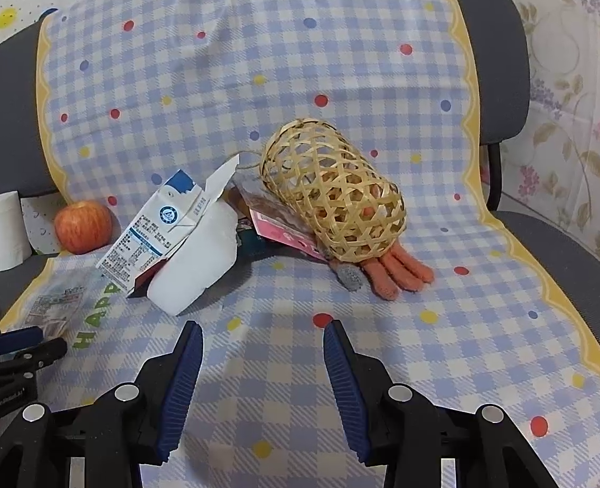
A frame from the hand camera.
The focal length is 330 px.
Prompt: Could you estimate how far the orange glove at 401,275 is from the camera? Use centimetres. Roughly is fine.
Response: Close to 27 centimetres.

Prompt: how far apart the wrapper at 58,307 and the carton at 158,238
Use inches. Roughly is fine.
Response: Roughly 6 inches in a straight line.

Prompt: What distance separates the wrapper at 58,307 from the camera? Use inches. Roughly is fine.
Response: It's 10 inches away.

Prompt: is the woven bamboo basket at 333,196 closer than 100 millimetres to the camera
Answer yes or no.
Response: no

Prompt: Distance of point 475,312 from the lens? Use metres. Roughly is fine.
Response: That's 0.24 metres.

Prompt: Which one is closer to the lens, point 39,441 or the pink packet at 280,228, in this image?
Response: Point 39,441 is closer.

